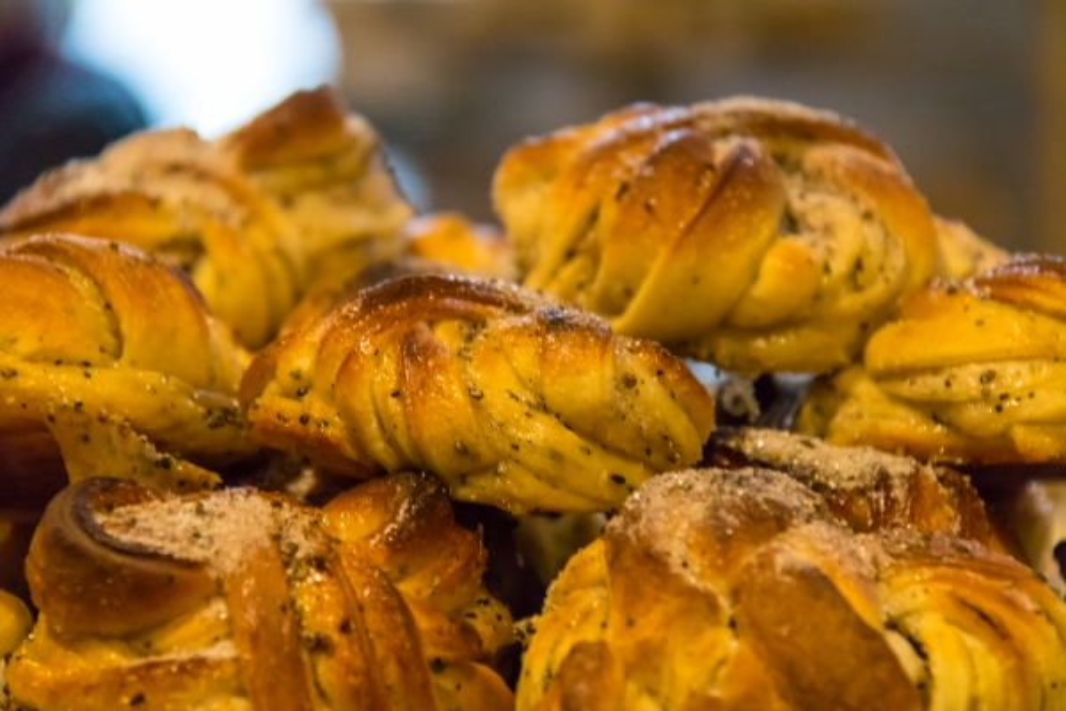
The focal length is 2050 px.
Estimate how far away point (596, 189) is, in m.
0.488
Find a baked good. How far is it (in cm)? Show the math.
Pixel: (477, 397)
Opposite edges: (249, 368), (711, 422)
Size in the image = sqrt((711 - 249)^2 + (422 - 368)^2) = 465 px
Real size ≈ 9.5 cm
Depth = focal length * real size / size in the image = 2050 * 9.5 / 465 = 41.9 cm
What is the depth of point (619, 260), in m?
0.472
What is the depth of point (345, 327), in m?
0.430
